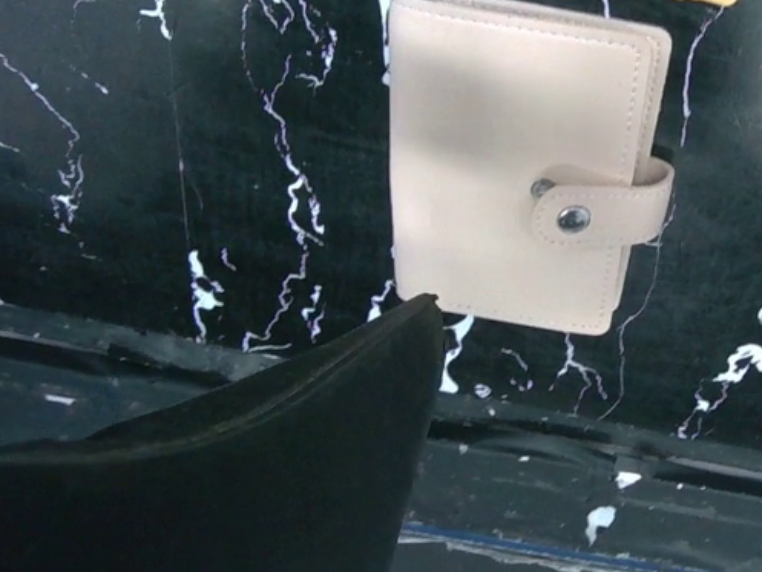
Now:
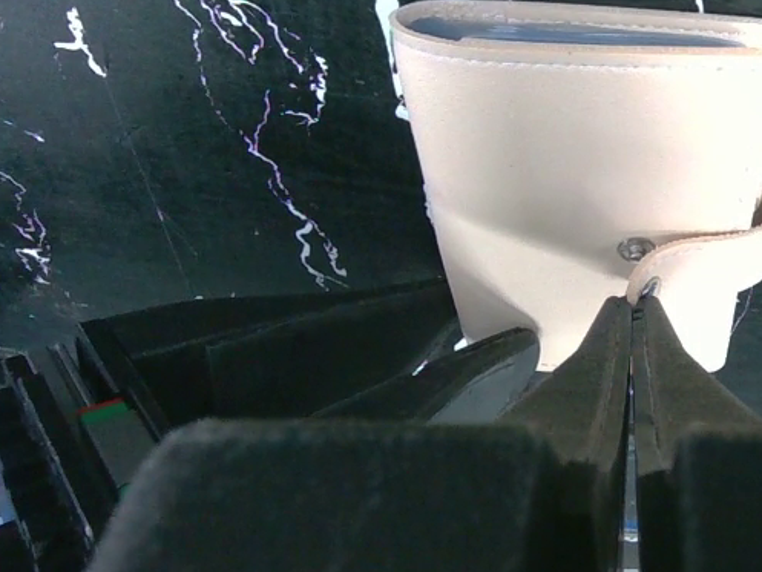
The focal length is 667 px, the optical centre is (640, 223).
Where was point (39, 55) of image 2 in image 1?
[125, 20]
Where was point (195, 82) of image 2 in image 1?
[236, 46]
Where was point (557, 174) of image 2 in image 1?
[497, 113]
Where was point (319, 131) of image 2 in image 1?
[322, 92]
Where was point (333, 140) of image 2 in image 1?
[332, 101]
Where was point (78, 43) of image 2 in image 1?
[158, 11]
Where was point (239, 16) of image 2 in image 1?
out of view
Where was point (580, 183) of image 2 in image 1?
[513, 121]
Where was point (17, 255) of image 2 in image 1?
[51, 202]
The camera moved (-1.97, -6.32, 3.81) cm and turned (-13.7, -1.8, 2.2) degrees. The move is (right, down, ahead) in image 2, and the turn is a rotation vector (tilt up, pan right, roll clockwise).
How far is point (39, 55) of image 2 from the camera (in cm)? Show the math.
In image 1: (125, 20)
Lens distortion: too large to triangulate
Depth: about 14.3 cm
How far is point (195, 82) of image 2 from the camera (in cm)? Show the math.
In image 1: (236, 46)
Lens distortion: small
With the camera's turn undone = (236, 46) rotated by (13.7, 1.8, -2.2) degrees = (217, -117)
Disparity in y = -117 - 82 = -199 px
Pixels from centre = -117 - 223 = -340 px
Depth = (focal length * move down - pixels from centre * move ahead) / disparity = (667 * (-6.32) - (-340) * 3.81) / (-199) = (-4215.44 - (-1295.4)) / (-199) = -2920.04 / (-199) = 14.7 cm
